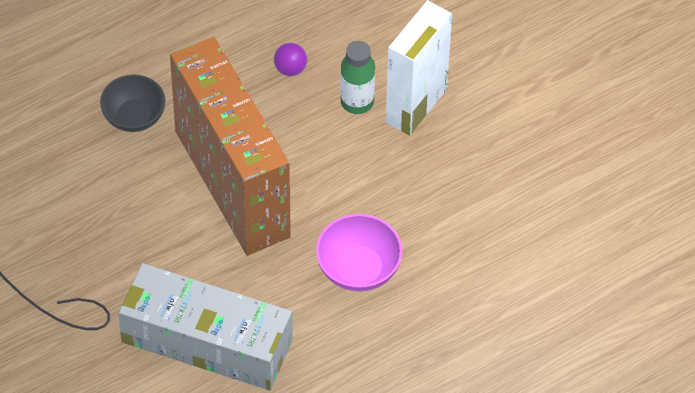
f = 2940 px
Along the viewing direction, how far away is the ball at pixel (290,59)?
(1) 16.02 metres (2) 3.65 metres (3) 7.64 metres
(2) 3.65 metres
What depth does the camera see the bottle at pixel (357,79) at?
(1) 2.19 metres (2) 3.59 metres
(2) 3.59 metres
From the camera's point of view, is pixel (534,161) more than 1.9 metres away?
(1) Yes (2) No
(1) Yes
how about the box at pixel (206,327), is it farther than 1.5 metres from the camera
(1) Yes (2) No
(1) Yes
